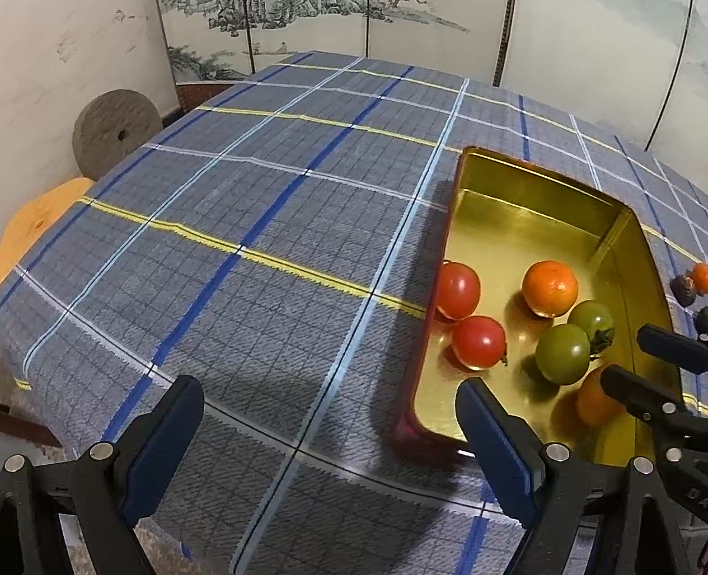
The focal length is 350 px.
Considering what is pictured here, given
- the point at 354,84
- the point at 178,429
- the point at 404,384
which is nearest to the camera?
the point at 178,429

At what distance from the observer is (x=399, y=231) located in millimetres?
261

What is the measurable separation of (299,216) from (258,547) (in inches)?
9.09

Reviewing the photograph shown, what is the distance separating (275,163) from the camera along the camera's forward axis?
314 millimetres

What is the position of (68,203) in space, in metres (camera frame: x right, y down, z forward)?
(-0.605, -0.180, 0.530)

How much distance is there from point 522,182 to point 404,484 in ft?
0.832

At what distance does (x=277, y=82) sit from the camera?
465 millimetres

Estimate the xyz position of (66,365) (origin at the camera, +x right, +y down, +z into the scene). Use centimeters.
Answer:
(-19.7, 5.6, 17.2)

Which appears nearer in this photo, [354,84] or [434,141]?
[434,141]

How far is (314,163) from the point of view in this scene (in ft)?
1.037

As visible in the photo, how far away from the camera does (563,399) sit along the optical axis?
0.594 ft

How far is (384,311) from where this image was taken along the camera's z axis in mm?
217

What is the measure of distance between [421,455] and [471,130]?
0.378 meters

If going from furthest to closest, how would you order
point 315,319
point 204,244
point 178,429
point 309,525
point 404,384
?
point 204,244, point 315,319, point 404,384, point 309,525, point 178,429

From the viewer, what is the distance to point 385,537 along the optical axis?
5.30 inches

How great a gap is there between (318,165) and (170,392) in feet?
0.887

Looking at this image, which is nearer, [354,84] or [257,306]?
[257,306]

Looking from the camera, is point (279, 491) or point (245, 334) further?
point (245, 334)

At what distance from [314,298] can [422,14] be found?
1.003m

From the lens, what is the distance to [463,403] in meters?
0.105

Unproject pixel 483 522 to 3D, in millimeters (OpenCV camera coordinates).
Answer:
(69, 120, 138)

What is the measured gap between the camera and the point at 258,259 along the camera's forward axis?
240mm

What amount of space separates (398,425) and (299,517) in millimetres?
68
